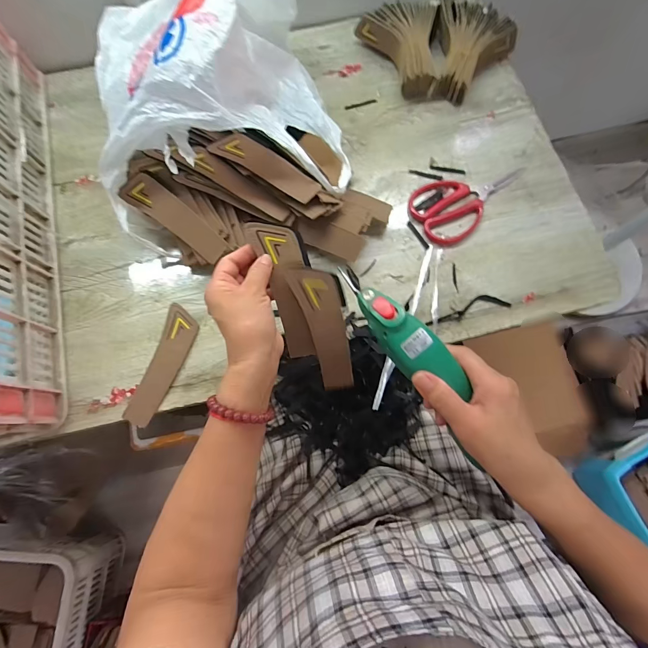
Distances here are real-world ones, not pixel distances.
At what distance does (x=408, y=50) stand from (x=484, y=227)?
0.990 feet

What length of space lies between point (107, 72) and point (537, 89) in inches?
85.56

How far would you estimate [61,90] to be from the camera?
583mm

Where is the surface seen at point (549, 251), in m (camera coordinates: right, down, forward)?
(0.317, -0.102, 0.486)

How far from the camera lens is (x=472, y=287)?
0.480 m

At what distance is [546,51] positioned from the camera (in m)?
1.708

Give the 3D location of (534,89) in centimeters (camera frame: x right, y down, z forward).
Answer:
(112.0, -125.1, 183.8)

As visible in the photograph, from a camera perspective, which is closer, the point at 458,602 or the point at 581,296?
the point at 458,602

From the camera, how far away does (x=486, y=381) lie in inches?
11.24

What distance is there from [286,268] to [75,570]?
0.797 meters

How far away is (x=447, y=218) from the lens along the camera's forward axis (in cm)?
50.4

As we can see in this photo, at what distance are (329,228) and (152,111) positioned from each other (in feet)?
0.777

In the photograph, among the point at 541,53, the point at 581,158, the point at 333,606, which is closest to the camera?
the point at 333,606

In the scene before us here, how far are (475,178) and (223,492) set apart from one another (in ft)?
1.762

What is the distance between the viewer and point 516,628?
0.205 m

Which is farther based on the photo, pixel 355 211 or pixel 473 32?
pixel 473 32

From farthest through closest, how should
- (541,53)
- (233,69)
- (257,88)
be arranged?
(541,53), (257,88), (233,69)

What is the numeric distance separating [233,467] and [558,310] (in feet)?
1.475

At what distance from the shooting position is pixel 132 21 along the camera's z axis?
1.526ft

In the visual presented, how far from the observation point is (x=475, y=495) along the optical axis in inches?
16.89

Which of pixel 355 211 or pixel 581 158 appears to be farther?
pixel 581 158

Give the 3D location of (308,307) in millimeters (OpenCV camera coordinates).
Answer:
(-17, -17, 370)

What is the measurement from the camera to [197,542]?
277 mm
